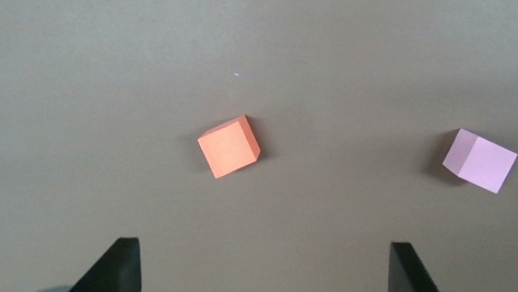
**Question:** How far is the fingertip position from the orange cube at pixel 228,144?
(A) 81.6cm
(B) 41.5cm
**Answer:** B

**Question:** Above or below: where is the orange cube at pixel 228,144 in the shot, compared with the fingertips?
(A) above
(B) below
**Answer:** A

